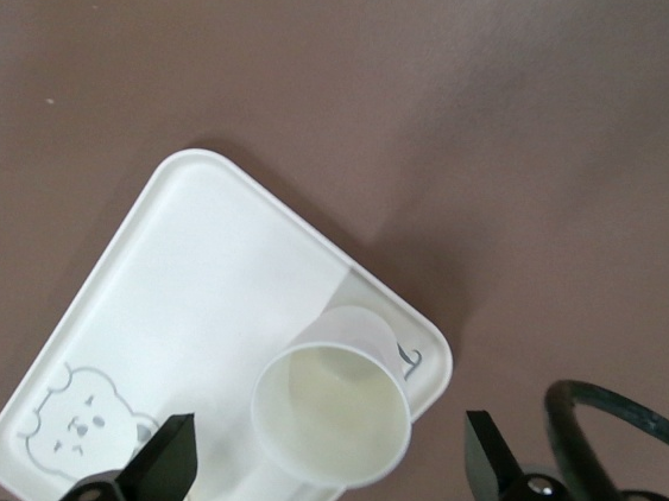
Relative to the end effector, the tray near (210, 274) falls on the left.
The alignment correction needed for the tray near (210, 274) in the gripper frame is 3.2 in to the left and 1.2 in up.
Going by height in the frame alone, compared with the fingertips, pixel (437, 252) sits higher.
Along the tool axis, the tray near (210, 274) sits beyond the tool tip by 5.2 in.
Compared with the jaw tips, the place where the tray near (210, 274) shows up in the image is higher.
